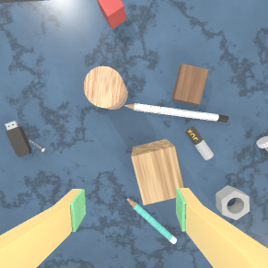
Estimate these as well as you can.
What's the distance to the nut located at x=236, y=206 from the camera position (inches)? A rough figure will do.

10 inches.

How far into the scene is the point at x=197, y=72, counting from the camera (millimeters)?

224 millimeters.

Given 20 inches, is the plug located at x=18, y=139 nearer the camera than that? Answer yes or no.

Yes.

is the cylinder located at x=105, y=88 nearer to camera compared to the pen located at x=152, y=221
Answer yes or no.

Yes.

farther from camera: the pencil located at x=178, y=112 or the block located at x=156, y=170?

The pencil.

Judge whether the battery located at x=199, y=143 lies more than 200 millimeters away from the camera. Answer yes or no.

Yes.

